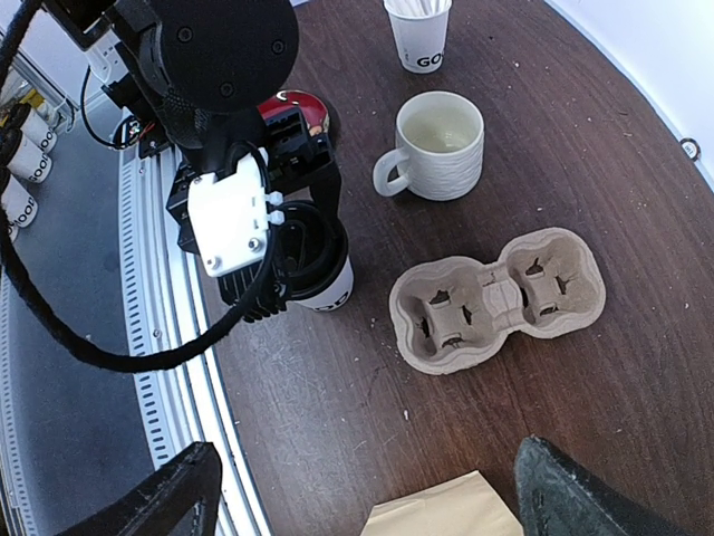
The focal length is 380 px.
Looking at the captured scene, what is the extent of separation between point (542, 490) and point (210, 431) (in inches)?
15.51

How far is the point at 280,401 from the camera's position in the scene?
38.0cm

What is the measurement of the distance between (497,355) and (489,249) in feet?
0.38

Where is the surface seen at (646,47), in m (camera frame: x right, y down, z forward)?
(0.447, -0.343, 0.409)

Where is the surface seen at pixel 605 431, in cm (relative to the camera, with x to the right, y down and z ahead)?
(25.3, 17.3, 31.3)

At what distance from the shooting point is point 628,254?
0.37m

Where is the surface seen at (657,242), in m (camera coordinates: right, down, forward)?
(0.361, -0.028, 0.366)

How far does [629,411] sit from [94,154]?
912mm

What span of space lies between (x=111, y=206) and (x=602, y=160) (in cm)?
72.9

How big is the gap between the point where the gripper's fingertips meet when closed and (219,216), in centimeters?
14.6

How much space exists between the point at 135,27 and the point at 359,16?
22.74 inches

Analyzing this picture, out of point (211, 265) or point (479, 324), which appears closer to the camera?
point (211, 265)

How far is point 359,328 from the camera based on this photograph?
0.39 metres

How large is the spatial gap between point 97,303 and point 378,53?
0.57 m

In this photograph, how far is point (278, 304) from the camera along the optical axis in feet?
0.63

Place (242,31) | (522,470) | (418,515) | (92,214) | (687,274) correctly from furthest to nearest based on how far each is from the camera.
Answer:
(92,214) → (687,274) → (418,515) → (242,31) → (522,470)

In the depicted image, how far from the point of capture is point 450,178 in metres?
0.38

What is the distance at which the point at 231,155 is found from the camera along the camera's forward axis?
20.0 cm

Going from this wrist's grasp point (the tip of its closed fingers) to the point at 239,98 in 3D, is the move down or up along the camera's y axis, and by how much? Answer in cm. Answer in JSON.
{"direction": "up", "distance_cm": 11.8}

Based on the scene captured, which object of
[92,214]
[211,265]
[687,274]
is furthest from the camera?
[92,214]

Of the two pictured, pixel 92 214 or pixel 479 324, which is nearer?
pixel 479 324

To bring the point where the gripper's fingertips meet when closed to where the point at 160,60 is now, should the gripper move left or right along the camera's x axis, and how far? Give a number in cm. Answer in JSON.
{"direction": "left", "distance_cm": 7.2}

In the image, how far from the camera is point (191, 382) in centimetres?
40.1

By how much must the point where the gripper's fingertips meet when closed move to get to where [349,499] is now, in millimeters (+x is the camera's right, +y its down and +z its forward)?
(-15, 183, 242)

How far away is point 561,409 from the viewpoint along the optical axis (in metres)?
0.33

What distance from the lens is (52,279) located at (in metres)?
0.49
